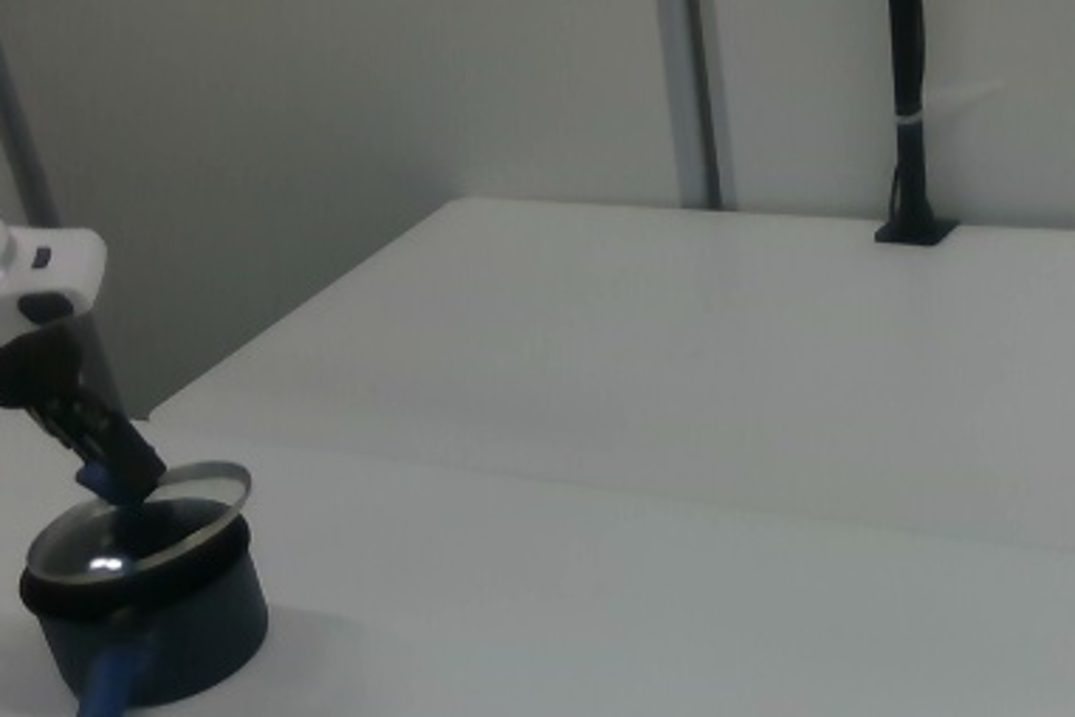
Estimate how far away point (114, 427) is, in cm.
117.6
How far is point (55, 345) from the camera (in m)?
1.156
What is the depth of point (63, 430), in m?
1.200
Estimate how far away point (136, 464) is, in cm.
121.4
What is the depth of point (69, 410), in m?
1.178
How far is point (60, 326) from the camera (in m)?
1.165
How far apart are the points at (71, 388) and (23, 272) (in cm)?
9.6
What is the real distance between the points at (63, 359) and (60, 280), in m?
0.077
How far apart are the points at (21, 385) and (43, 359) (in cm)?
2.3
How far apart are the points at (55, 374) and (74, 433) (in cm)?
5.7
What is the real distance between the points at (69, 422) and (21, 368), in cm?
5.9
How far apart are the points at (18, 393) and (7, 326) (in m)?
0.062
